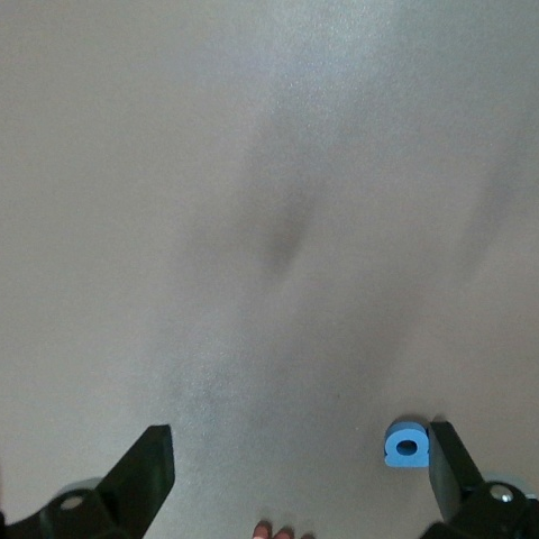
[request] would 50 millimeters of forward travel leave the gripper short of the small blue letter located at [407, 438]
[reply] yes
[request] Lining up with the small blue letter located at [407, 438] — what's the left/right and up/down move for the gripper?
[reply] 52 millimeters right and 38 millimeters down
